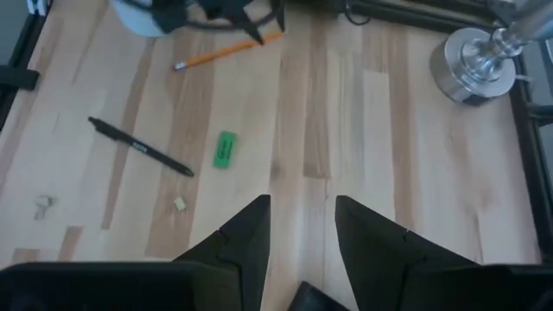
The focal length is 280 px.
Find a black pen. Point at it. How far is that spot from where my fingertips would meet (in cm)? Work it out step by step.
Where the fingertips would meet: pixel (304, 205), depth ~ 10.9 cm
Black pen: pixel (142, 149), depth ~ 34.3 cm
Forward = object depth - fingertip depth = 34.3 - 10.9 = 23.4 cm
Right of the fingertips ~ -17.6 cm
Down from the fingertips ~ -2.9 cm
Distance = sqrt(forward**2 + right**2 + down**2) = sqrt(23.4**2 + (-17.6)**2 + (-2.9)**2) = 29.4 cm
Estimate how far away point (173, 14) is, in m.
0.263
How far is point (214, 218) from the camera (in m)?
0.340
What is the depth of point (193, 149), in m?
0.359
